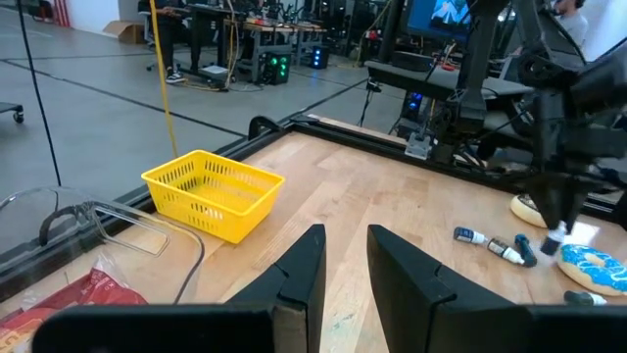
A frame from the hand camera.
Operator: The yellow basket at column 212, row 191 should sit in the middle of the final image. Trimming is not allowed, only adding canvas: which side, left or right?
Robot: left
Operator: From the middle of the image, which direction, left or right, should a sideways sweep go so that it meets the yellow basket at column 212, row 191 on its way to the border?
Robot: left
